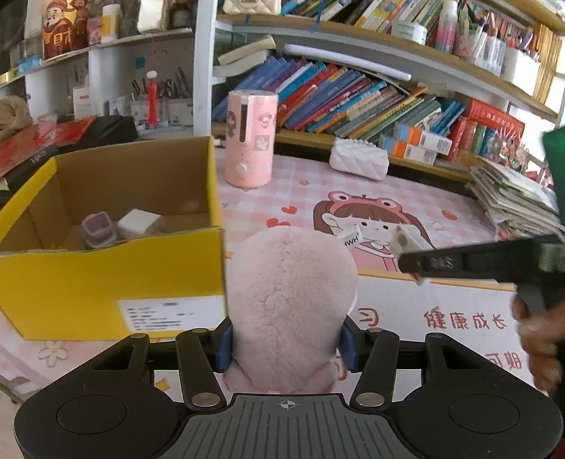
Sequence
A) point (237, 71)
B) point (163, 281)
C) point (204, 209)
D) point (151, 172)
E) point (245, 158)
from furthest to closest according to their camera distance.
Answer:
point (237, 71)
point (245, 158)
point (204, 209)
point (151, 172)
point (163, 281)

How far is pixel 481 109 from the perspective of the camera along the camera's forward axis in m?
0.57

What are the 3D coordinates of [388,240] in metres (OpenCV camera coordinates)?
(0.156, 0.014, 0.395)

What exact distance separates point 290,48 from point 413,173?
415 millimetres

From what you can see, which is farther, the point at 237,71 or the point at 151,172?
the point at 237,71

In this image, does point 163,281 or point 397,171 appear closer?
point 163,281

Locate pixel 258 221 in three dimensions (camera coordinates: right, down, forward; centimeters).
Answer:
(-3.4, -1.1, 39.6)

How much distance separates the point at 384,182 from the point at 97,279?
56.0 cm

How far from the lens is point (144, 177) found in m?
0.34

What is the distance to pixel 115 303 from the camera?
186 mm

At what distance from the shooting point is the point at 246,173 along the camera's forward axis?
0.46m

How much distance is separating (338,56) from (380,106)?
0.540 feet

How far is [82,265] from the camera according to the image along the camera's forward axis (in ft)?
0.52

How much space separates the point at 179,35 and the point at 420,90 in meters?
0.64

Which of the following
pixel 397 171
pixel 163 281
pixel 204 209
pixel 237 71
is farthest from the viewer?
pixel 397 171

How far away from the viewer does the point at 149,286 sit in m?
0.19

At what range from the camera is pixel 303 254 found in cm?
13.1

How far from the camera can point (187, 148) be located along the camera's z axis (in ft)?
1.09

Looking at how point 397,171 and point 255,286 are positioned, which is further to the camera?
point 397,171

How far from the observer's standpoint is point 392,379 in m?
0.06

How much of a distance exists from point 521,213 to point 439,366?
1.865 feet

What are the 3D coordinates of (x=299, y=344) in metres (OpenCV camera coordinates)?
(0.007, 0.048, 0.110)

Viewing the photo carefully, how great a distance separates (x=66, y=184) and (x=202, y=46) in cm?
41.5
